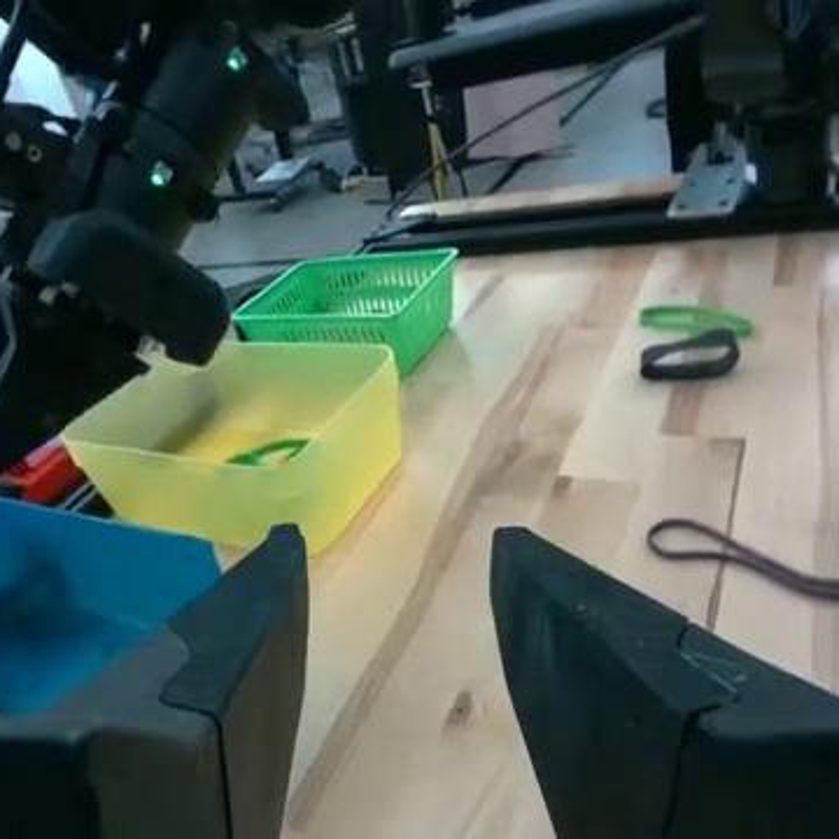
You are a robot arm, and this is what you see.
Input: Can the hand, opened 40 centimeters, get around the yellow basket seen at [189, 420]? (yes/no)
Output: Yes
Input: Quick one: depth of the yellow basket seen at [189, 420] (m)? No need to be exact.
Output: 0.55 meters
